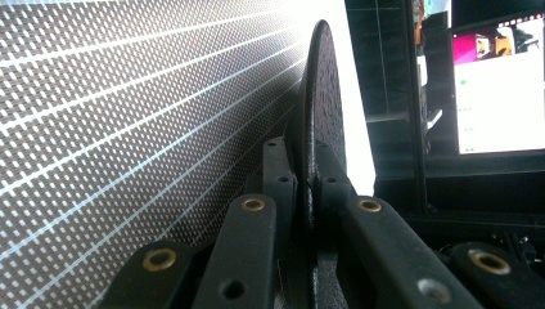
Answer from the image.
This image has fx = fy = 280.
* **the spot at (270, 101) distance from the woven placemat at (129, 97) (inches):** 3.8
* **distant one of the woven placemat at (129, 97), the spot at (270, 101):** spot at (270, 101)
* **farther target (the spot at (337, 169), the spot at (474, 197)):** spot at (474, 197)
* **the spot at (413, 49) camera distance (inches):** 40.5
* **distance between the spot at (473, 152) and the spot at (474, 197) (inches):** 10.4
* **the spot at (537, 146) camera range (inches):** 52.4
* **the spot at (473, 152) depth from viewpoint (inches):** 57.0
